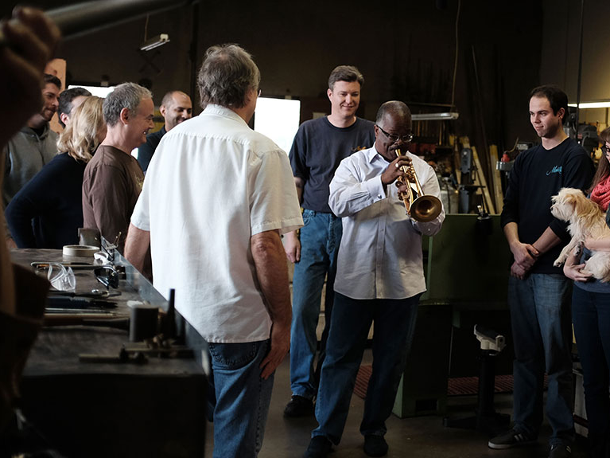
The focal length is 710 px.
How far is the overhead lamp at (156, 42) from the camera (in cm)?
621.5
